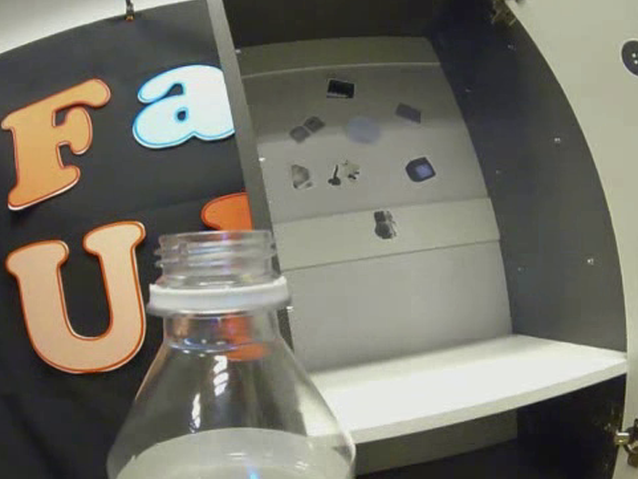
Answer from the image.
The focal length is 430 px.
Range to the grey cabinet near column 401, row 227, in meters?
0.61 meters.
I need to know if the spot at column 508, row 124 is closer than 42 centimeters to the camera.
No.
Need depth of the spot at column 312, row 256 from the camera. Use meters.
About 0.59 meters from the camera.
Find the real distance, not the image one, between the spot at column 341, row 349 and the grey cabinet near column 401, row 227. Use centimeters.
Roughly 22 centimeters in a straight line.
